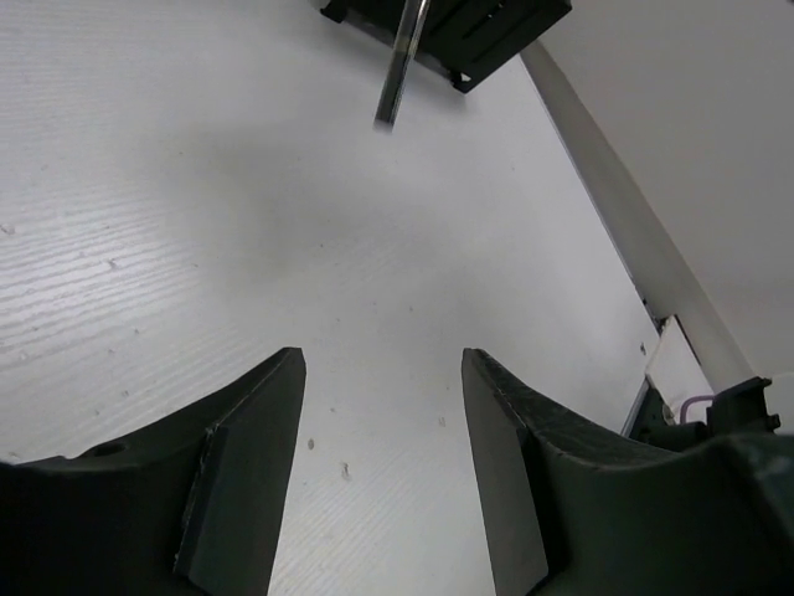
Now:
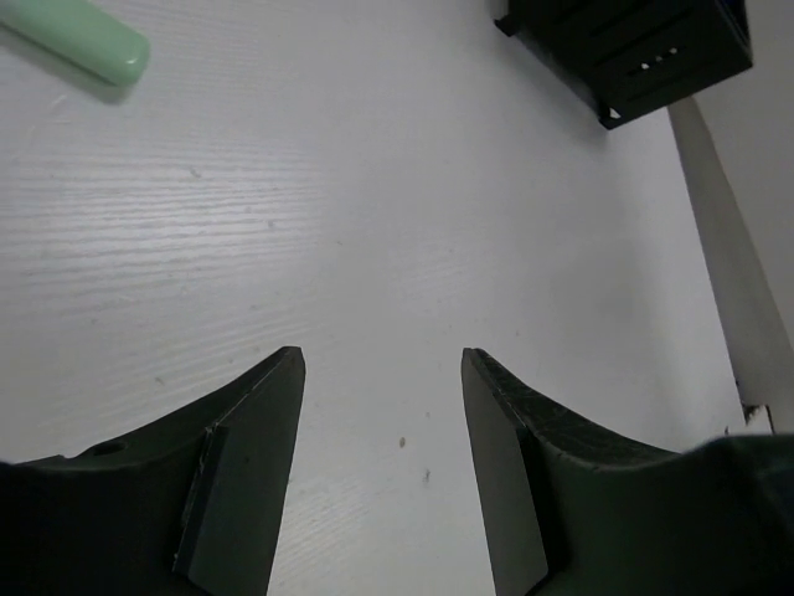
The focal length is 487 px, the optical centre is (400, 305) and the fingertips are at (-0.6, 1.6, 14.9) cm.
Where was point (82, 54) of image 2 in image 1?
out of view
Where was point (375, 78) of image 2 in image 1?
[199, 90]
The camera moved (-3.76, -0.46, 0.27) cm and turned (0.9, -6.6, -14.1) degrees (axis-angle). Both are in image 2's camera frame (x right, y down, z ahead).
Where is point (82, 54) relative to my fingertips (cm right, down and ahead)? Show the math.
Same point in image 1: out of view, so can't triangulate
Depth by eye ≈ 18.7 cm
Right of the camera ≈ -12.4 cm
Down from the camera ≈ -9.8 cm
From the fingertips = (right, down, depth) − fingertips = (-12.4, -9.8, 18.7) − (-0.6, 1.6, 14.9) = (-11.8, -11.4, 3.8) cm
Is that point where the fingertips would close? no
